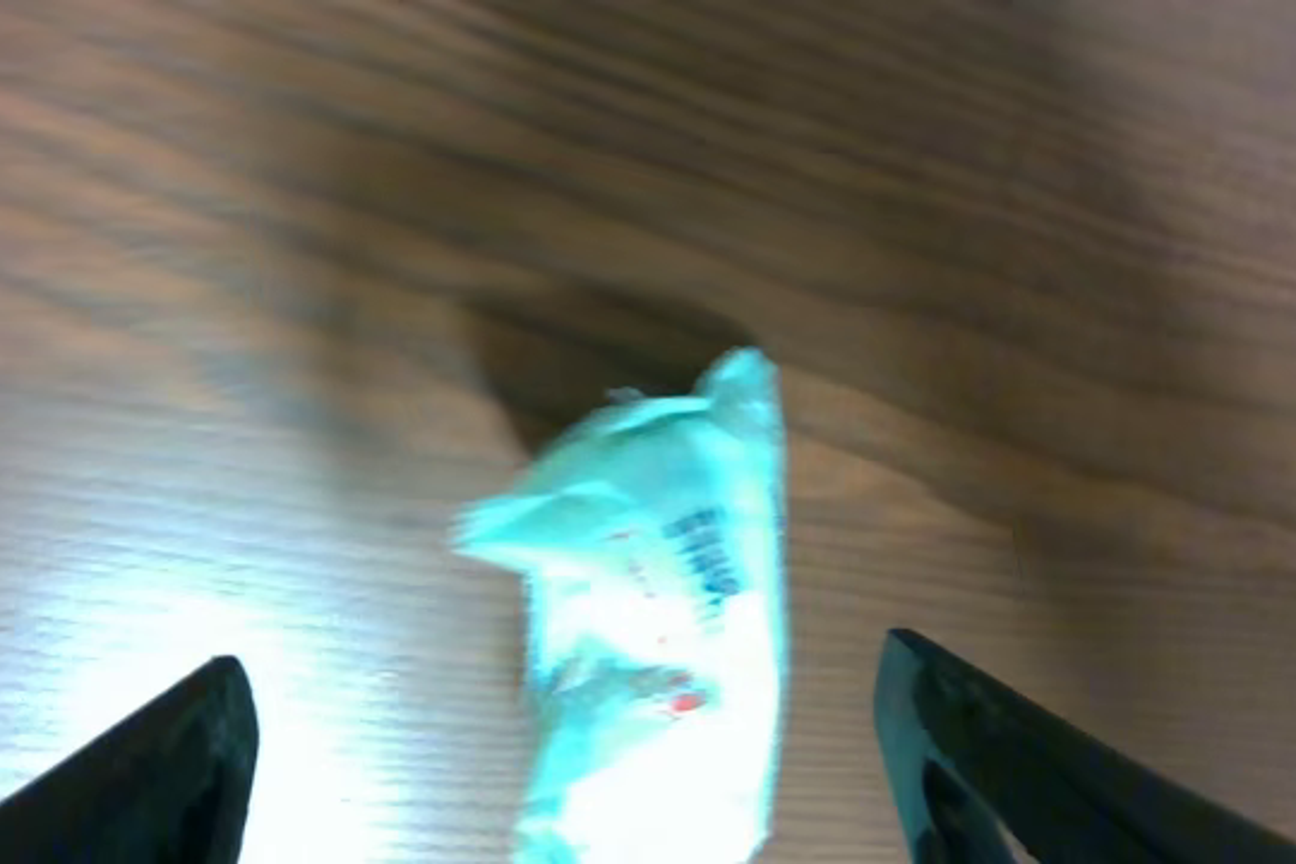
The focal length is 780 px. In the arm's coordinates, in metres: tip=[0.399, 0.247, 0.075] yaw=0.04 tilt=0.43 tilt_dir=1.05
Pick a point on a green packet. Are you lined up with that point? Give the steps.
Green packet: pixel (634, 526)
Where the gripper would land: (458, 560)
Error right in the picture ≈ 0.026 m
Error up in the picture ≈ 0.014 m
Picture right, in the arm's axes = (cos(yaw), sin(yaw)) = (cos(0.04), sin(0.04)) = (0.999, 0.040)
Picture up, in the arm's axes = (-sin(yaw), cos(yaw)) = (-0.040, 0.999)
Move = error right × picture right + error up × picture up = 0.026 × (0.999, 0.040) + 0.014 × (-0.040, 0.999) = (0.025, 0.015) m
Goal = tip + move = (0.399, 0.247) + (0.025, 0.015) = (0.424, 0.262) m
Distance to move = √(0.025² + 0.015²) = 0.029 m
Lined up (within 0.02 m)? 0.029 ≥ 0.02, so no
